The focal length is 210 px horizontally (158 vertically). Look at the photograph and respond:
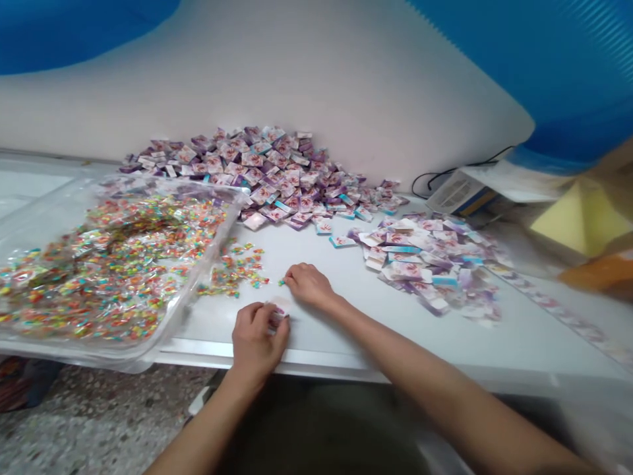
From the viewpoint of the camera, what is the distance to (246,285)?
0.420m

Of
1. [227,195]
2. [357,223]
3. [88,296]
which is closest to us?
[88,296]

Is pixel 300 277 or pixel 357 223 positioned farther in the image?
pixel 357 223

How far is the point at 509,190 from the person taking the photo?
0.595 m

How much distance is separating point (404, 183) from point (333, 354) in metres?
0.775

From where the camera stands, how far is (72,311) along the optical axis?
264 mm

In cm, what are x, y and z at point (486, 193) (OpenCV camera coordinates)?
(48.4, -16.9, 69.0)

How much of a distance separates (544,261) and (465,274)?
0.353 m

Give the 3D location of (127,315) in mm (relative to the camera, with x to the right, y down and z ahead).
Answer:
(-301, 165, 291)

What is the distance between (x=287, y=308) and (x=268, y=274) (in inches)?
4.26

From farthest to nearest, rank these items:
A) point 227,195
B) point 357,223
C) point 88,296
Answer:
point 357,223, point 227,195, point 88,296

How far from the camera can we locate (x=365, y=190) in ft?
2.406

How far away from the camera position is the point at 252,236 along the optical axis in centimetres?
53.1

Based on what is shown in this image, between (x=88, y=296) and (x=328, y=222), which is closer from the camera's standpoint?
(x=88, y=296)

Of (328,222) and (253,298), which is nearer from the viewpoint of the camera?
(253,298)

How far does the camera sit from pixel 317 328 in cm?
37.9

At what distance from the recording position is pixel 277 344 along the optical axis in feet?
0.954

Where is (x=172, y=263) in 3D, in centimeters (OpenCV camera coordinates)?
(-31.3, 7.6, 41.3)

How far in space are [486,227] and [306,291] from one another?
0.692 metres

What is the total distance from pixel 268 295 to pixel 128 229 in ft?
1.200

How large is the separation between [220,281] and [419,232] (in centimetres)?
49.8

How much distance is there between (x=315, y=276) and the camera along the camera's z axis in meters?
0.399

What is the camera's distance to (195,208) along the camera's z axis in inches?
18.08
